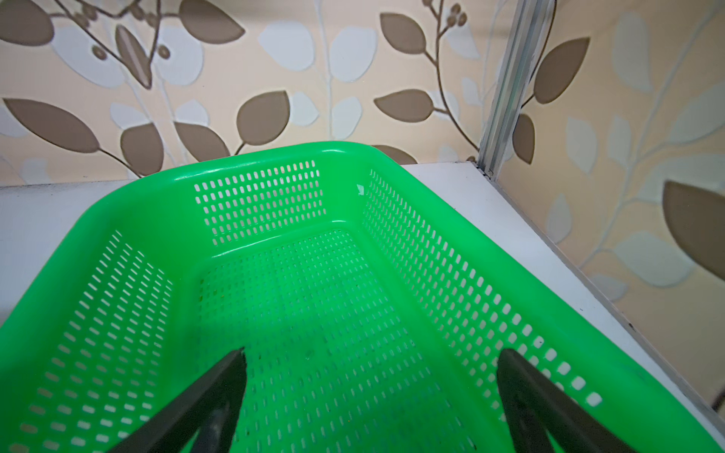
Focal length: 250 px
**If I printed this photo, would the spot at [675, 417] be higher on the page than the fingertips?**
No.

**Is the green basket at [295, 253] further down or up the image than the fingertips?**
The green basket at [295, 253] is further up in the image.

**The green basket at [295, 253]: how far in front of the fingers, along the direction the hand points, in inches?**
Estimated 7.5 in.

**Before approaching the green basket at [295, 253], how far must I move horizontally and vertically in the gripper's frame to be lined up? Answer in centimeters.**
The gripper should go 8.9 cm left and 7.9 cm down.

